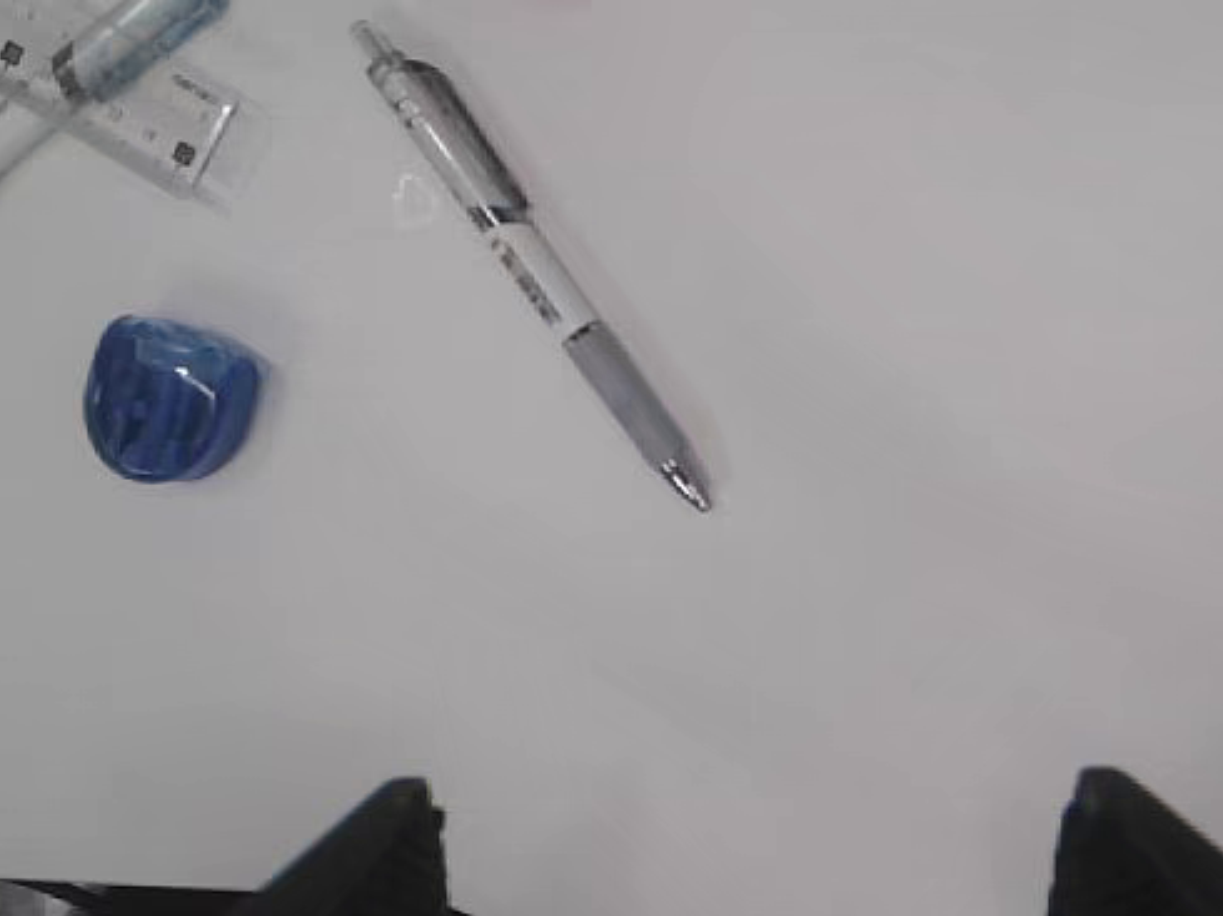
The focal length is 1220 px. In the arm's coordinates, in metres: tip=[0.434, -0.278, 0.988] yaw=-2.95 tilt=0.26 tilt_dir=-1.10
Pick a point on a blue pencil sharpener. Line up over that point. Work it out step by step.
Blue pencil sharpener: pixel (170, 388)
Going straight down, the gripper lands at: (787, 510)
Error right in the image: about -0.155 m
Error up in the image: about 0.033 m
Image right, in the arm's axes = (cos(yaw), sin(yaw)) = (cos(-2.95), sin(-2.95)) = (-0.982, -0.190)
Image up, in the arm's axes = (-sin(yaw), cos(yaw)) = (0.190, -0.982)
Move = error right * image right + error up * image up = -0.155 * (-0.982, -0.190) + 0.033 * (0.190, -0.982) = (0.158, -0.003) m
Target = tip + move = (0.434, -0.278) + (0.158, -0.003) = (0.592, -0.281) m
Length of the move = sqrt(0.158^2 + (-0.003)^2) = 0.158 m
Lined up before moving (within 0.02 m)? 0.158 >= 0.02, so no
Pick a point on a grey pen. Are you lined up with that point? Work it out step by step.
Grey pen: pixel (415, 88)
Going straight down, the gripper lands at: (787, 510)
Error right in the image: about -0.093 m
Error up in the image: about 0.107 m
Image right, in the arm's axes = (cos(yaw), sin(yaw)) = (cos(-2.95), sin(-2.95)) = (-0.982, -0.190)
Image up, in the arm's axes = (-sin(yaw), cos(yaw)) = (0.190, -0.982)
Move = error right * image right + error up * image up = -0.093 * (-0.982, -0.190) + 0.107 * (0.190, -0.982) = (0.112, -0.087) m
Target = tip + move = (0.434, -0.278) + (0.112, -0.087) = (0.546, -0.365) m
Length of the move = sqrt(0.112^2 + (-0.087)^2) = 0.142 m
Lined up (within 0.02 m)? 0.142 >= 0.02, so no
